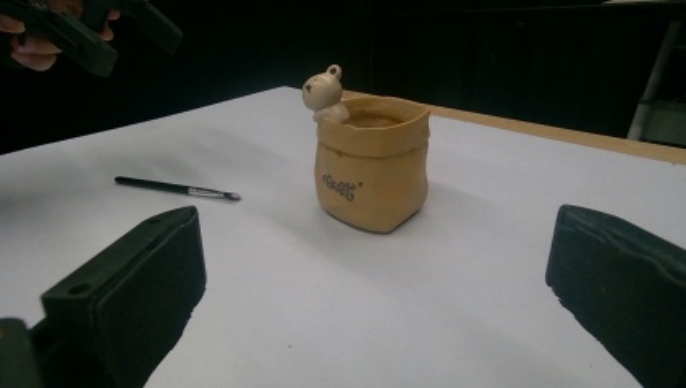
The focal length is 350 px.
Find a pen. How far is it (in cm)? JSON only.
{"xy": [198, 191], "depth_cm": 31.5}
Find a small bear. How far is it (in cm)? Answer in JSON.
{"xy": [322, 89], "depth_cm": 22.5}
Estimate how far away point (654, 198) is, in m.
0.262
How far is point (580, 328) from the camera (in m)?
0.167
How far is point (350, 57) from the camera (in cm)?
140.0
